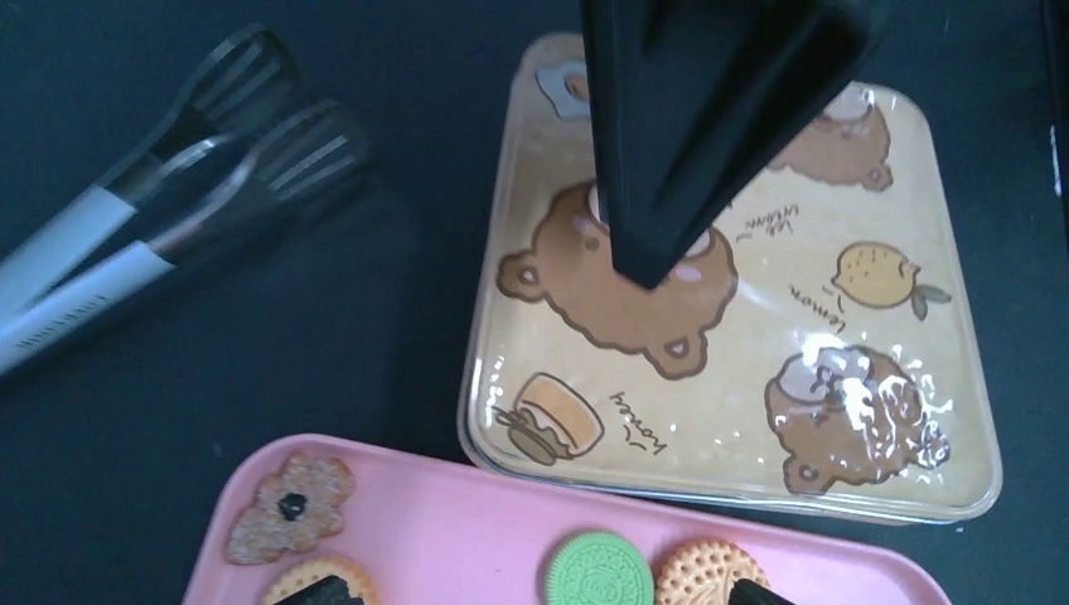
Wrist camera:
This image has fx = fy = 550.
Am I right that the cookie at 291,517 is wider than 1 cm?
yep
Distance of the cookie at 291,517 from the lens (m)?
approximately 0.221 m
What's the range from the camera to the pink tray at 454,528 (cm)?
approximately 23.0 cm
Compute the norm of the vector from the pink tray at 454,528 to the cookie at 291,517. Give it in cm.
approximately 6.6 cm
